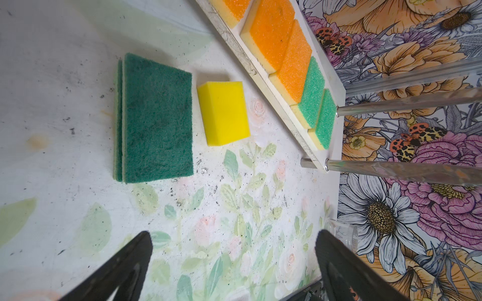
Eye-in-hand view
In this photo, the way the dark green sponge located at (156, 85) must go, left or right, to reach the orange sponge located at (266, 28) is right.
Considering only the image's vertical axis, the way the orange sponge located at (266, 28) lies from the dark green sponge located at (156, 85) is up.
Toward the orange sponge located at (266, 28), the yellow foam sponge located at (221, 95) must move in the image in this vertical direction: up.
